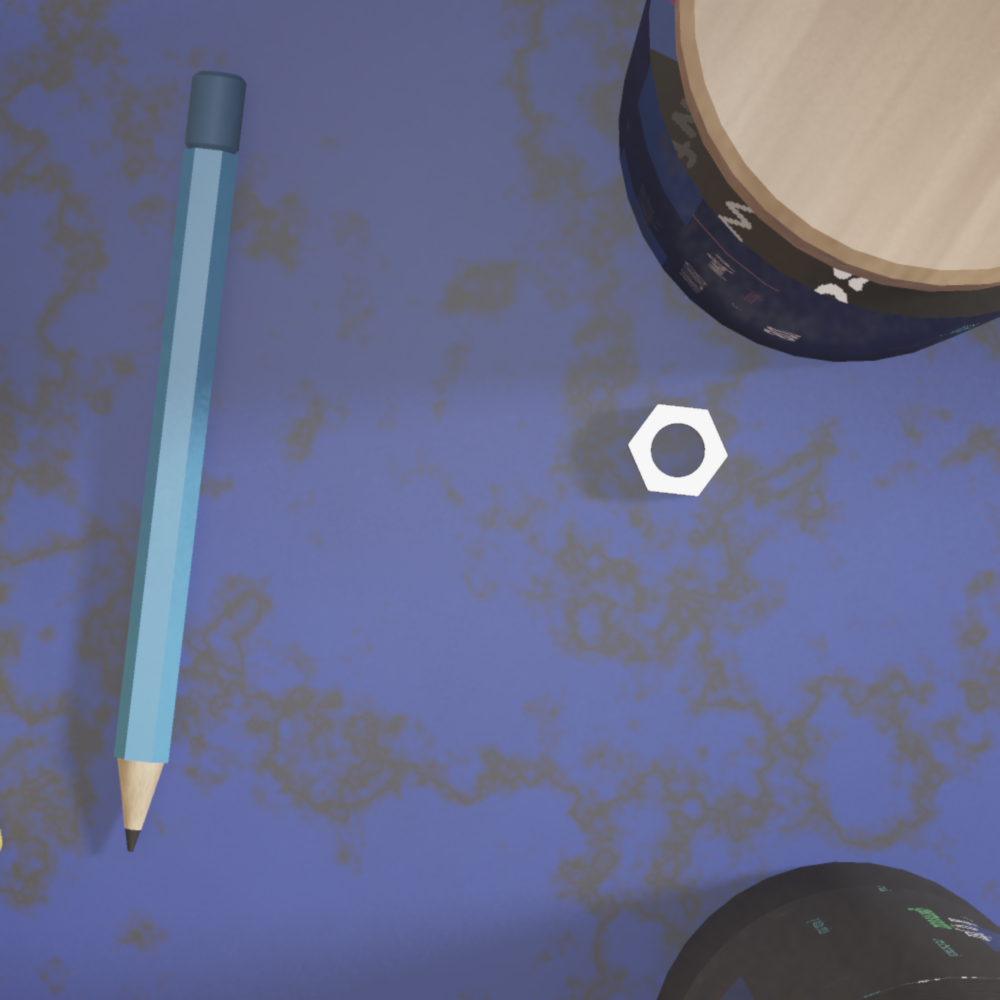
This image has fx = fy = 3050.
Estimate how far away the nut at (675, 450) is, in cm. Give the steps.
Physical size ≈ 1.9 cm
Opposite edges: (627, 445), (726, 456)
Size in pixels = √((726 - 627)² + (456 - 445)²) = 100 px
Depth = focal length · physical size / size in pixels = 3050 · 1.9 / 100 = 58.0 cm
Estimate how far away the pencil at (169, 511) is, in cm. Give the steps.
Physical size ≈ 14.7 cm
Opposite edges: (130, 851), (220, 72)
Size in pixels = √((220 - 130)² + (851 - 72)²) = 784 px
Depth = focal length · physical size / size in pixels = 3050 · 14.7 / 784 = 57.2 cm
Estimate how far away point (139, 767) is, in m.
0.57
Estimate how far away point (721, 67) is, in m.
0.43
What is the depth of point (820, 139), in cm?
43.5
